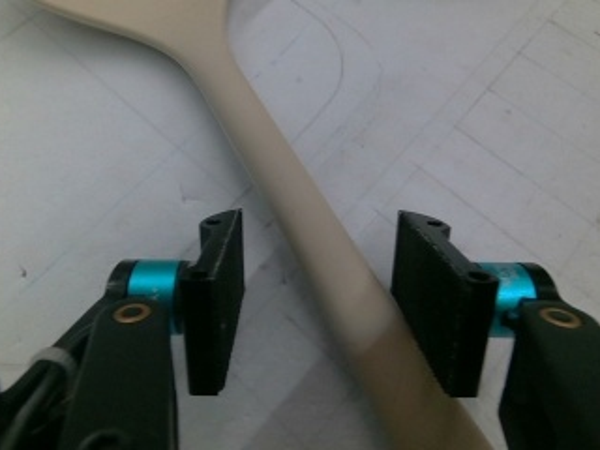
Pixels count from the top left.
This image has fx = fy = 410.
point x=362, y=42 or point x=203, y=284 farther away	point x=362, y=42
point x=540, y=120 or point x=299, y=379 farther away	point x=540, y=120
point x=66, y=360 or point x=212, y=81 farther away	point x=212, y=81
point x=233, y=327 distance from lens	8.4 centimeters
real distance point x=540, y=120 to point x=299, y=379	10.8 centimeters
estimated 3D distance, point x=233, y=327 to point x=212, y=81	7.6 centimeters
